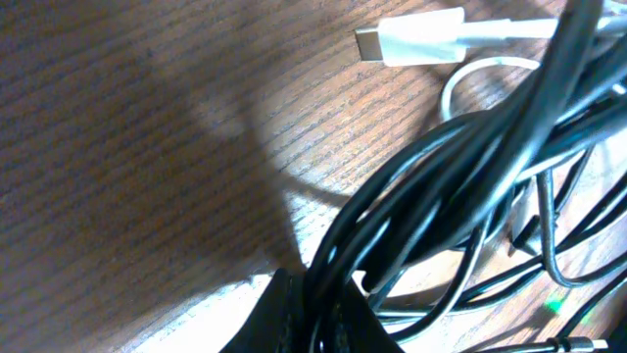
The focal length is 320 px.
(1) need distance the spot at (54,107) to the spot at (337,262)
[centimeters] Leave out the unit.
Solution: 7.5
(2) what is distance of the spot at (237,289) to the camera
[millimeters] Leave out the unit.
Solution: 100
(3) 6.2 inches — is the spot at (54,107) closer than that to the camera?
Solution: Yes
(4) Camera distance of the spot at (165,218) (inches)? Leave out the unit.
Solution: 3.4
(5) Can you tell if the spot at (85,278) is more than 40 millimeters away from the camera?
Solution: Yes
